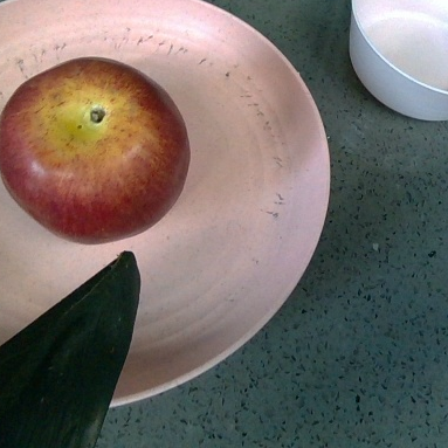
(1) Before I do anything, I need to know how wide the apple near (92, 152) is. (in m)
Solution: 0.073 m.
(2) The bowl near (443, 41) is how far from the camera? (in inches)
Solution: 13.1 in.
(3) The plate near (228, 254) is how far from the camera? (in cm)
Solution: 23.5 cm.
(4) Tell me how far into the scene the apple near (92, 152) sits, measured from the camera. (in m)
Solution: 0.173 m.
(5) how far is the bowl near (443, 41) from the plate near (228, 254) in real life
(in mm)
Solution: 220 mm.
